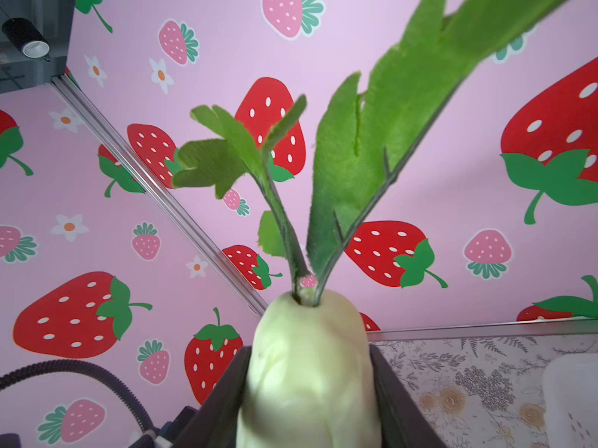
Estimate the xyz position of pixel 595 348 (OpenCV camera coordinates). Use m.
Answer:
(0.423, 0.166, 0.342)

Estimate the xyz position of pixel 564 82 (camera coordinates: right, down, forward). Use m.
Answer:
(0.298, -0.149, 0.265)

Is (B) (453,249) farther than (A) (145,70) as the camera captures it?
No

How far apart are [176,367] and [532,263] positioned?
0.791 meters

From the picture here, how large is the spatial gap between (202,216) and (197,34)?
43.9 centimetres

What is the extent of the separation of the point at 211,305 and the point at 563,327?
30.95 inches

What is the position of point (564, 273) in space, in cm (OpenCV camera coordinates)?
(40.9, 7.1, 36.9)

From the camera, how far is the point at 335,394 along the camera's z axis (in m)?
0.067

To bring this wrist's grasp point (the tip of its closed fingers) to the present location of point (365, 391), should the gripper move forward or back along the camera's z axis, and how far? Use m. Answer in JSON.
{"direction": "back", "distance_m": 0.025}

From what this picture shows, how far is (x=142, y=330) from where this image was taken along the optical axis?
0.640 meters

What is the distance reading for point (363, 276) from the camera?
58.1 centimetres

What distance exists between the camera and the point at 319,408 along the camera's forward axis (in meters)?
0.066

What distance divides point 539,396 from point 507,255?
18.8cm

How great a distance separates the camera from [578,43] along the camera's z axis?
24.4cm

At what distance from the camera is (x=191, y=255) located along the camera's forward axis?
77.0 centimetres

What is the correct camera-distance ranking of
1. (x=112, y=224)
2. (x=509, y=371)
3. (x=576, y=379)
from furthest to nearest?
(x=112, y=224), (x=509, y=371), (x=576, y=379)

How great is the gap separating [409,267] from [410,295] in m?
0.075

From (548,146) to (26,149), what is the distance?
977mm

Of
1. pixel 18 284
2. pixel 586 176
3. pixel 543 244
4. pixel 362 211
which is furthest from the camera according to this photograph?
pixel 18 284

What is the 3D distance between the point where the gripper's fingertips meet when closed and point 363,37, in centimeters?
37.8

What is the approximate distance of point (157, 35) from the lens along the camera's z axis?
478 millimetres

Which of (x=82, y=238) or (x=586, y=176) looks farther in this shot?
(x=82, y=238)

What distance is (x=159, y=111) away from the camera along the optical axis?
58.6cm

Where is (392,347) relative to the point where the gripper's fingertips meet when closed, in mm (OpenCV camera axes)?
(212, 215, 477)

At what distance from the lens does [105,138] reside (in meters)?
0.690

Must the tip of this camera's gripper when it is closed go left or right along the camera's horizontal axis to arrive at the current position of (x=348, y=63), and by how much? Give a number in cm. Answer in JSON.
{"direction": "right", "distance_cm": 6.9}

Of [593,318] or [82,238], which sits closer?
[593,318]
